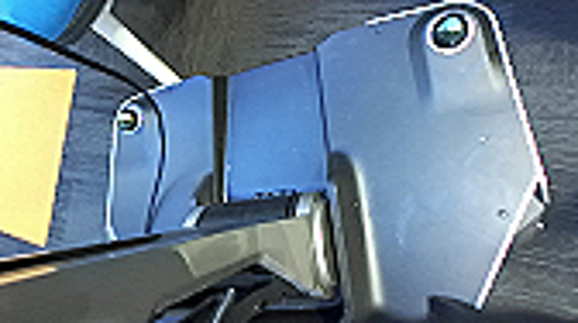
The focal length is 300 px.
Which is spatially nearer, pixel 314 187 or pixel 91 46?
pixel 314 187

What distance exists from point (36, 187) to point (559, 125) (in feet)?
4.79

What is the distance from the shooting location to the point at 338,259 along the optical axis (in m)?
0.38

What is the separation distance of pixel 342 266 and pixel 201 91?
377 mm

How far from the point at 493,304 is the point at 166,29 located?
3.542 ft

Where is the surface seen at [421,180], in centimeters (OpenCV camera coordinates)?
(17.8, 2.1, 37.8)

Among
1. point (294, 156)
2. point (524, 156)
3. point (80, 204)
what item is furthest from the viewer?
point (80, 204)

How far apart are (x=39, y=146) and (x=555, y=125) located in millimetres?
1447

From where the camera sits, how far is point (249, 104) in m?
0.54

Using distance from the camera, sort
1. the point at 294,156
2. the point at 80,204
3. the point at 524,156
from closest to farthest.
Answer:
the point at 524,156 < the point at 294,156 < the point at 80,204

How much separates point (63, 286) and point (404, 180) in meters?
0.36

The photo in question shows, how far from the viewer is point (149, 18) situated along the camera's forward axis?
0.94 metres

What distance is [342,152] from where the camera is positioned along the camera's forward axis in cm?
42.0

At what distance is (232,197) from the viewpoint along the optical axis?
49.7cm

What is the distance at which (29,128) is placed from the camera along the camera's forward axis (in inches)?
42.49

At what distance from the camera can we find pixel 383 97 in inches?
16.39

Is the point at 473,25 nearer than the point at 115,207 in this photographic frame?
Yes

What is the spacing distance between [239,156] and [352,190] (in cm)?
20.8

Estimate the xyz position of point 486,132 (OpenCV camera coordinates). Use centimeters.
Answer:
(25.0, -3.9, 36.2)

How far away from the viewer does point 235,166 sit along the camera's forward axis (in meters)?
0.51

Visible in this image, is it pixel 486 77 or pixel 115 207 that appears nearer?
pixel 486 77

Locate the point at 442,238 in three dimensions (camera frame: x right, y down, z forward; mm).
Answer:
(193, 89, 358)

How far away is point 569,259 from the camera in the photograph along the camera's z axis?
52.5 centimetres
